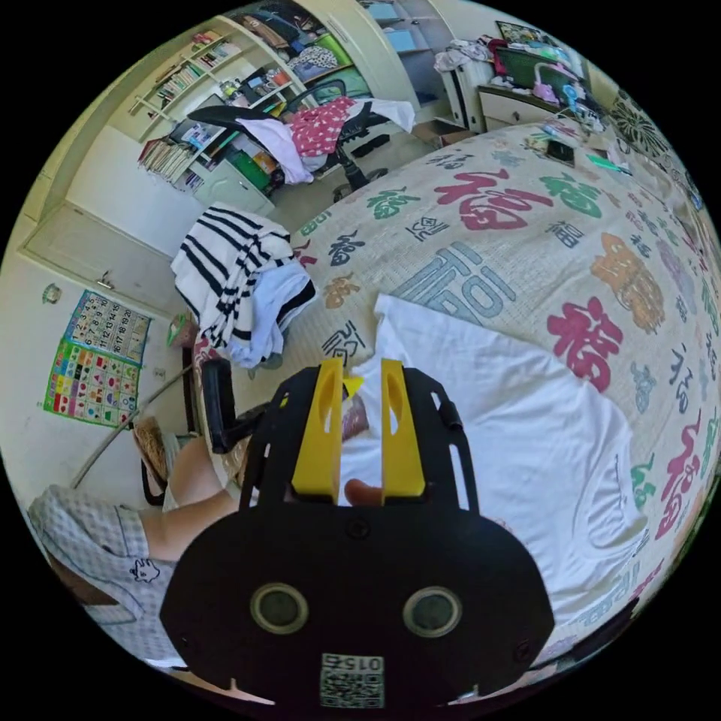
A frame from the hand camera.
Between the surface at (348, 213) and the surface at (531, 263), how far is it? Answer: 28.8cm
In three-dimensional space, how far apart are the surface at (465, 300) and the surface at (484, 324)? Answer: 3.2cm
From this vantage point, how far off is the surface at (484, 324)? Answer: 17.2cm
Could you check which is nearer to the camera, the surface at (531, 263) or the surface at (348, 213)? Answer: The surface at (531, 263)
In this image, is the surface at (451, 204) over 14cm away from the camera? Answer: Yes
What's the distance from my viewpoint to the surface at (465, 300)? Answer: 18.6cm
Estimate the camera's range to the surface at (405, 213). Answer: 25.3cm
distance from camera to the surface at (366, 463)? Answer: 18.2cm
